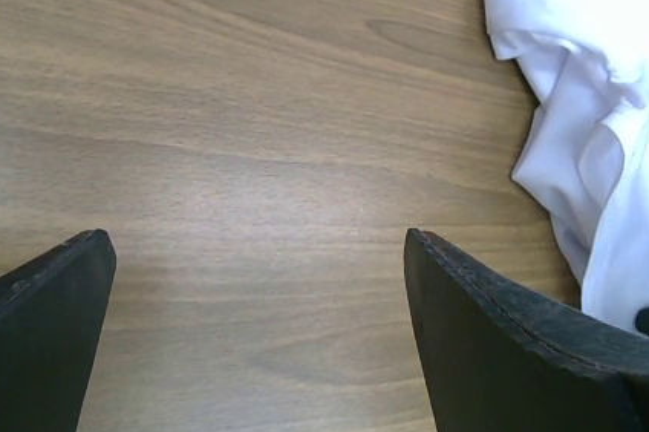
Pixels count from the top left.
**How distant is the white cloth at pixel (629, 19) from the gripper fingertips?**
Approx. 10.7 inches

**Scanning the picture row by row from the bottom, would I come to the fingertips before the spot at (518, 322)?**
No

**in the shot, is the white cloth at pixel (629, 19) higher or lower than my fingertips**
Higher

